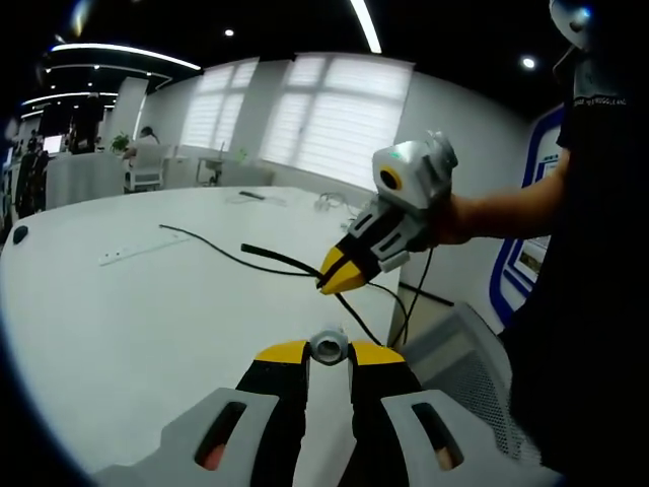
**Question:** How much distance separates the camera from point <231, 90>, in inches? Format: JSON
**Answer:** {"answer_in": 110.3}

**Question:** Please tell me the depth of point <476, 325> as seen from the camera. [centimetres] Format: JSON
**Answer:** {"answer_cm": 23.8}

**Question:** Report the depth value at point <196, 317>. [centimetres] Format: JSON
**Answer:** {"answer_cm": 29.9}

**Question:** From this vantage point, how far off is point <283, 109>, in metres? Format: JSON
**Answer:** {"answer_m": 2.550}

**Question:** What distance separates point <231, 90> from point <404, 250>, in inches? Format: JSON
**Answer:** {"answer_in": 164.9}

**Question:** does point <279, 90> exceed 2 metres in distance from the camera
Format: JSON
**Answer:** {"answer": true}

